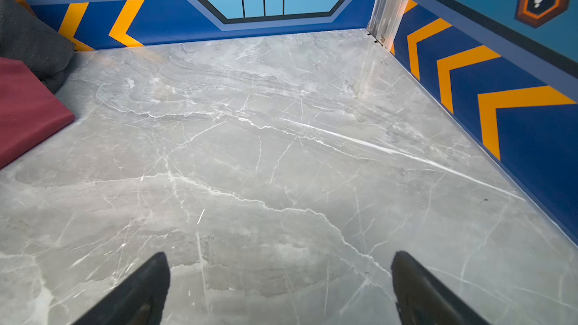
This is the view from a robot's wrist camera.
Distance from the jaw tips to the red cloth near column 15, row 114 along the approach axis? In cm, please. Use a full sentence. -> Moving straight along its axis, the tool tip reaches the level of the red cloth near column 15, row 114 after 14.7 centimetres.
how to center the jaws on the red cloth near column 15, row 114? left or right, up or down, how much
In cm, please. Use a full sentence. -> In its own frame, the gripper should go toward the red cloth near column 15, row 114 by 25.8 centimetres left and 0.4 centimetres up.
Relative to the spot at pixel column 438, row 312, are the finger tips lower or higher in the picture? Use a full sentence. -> The finger tips are higher in the picture.
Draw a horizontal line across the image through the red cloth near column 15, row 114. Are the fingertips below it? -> Yes.
